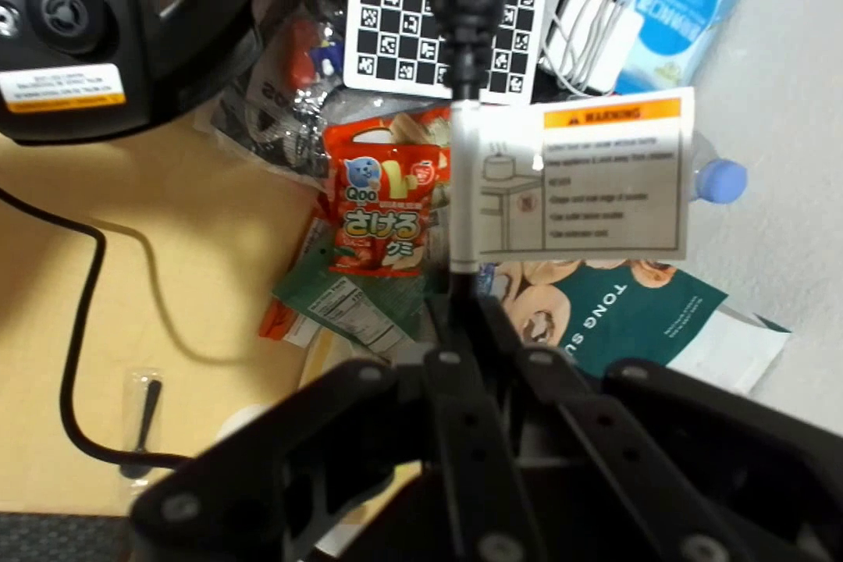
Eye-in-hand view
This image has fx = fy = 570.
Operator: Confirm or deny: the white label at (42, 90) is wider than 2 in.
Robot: No.
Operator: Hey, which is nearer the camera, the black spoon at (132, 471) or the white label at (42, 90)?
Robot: The white label.
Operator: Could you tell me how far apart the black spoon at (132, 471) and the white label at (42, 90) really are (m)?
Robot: Roughly 0.526 m.
